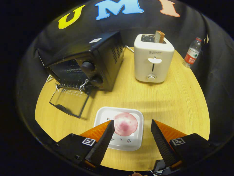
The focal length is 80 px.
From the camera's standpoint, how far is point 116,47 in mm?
278

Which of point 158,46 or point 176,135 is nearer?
point 176,135

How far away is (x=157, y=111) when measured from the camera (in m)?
0.213

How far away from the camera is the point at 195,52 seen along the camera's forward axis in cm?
20.0

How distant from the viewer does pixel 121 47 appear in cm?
34.2

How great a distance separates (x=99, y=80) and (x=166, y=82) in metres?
0.257

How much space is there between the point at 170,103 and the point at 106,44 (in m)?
0.304

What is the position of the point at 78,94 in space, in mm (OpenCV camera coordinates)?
(-182, 34, 332)

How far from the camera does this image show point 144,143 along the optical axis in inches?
6.05

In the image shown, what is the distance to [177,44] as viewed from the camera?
0.401 meters

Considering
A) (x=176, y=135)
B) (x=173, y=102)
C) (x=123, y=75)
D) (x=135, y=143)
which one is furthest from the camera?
(x=123, y=75)

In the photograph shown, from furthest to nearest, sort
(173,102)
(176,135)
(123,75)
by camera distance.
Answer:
(123,75)
(173,102)
(176,135)

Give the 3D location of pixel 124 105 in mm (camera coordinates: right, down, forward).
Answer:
(23, 67, 256)

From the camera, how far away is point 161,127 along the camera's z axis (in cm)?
9.5

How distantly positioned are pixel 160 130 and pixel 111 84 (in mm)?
231

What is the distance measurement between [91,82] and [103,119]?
140 millimetres

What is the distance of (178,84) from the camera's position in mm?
255

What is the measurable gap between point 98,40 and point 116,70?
16.1 centimetres

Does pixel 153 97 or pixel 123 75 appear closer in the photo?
pixel 153 97

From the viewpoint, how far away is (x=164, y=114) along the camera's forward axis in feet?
0.654

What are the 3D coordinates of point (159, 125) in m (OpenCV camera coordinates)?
(0.066, 0.071, 0.101)

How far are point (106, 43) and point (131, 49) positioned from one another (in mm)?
383
